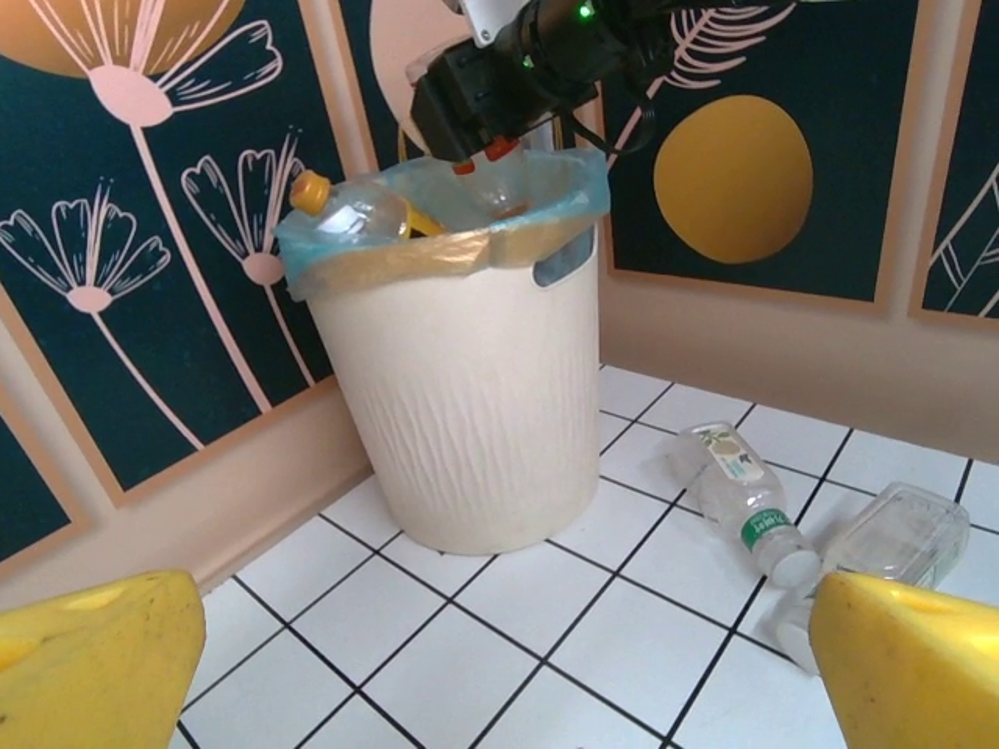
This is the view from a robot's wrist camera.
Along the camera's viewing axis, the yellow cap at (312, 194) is 464 mm out.
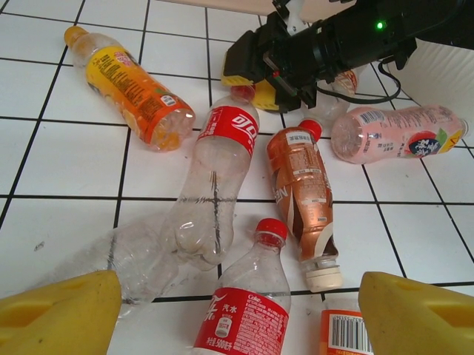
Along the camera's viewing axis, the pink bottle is 354 mm out.
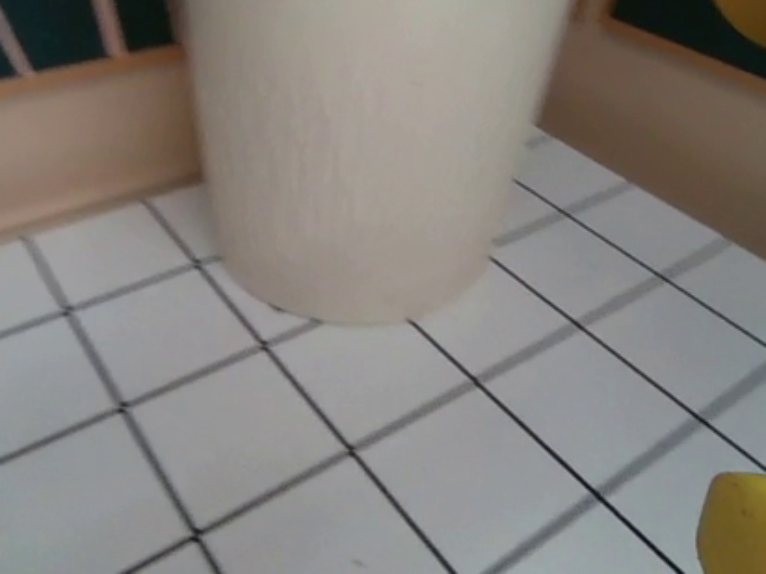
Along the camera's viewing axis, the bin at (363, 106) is 406 mm out.
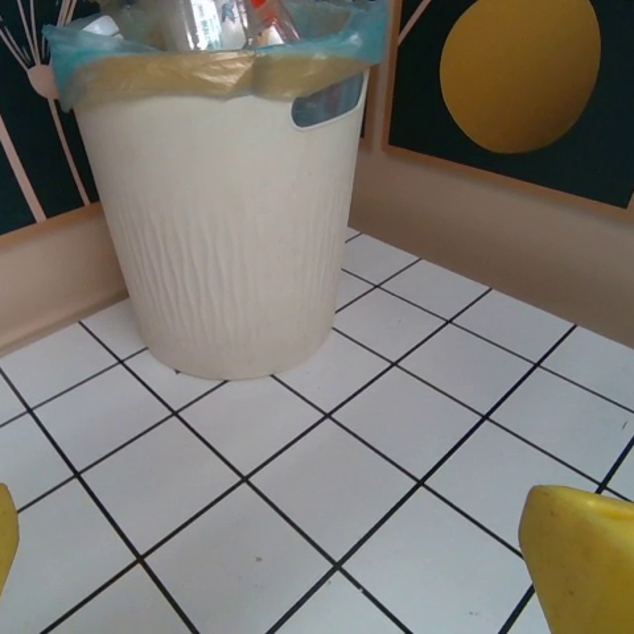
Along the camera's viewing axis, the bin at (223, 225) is 397 mm out.
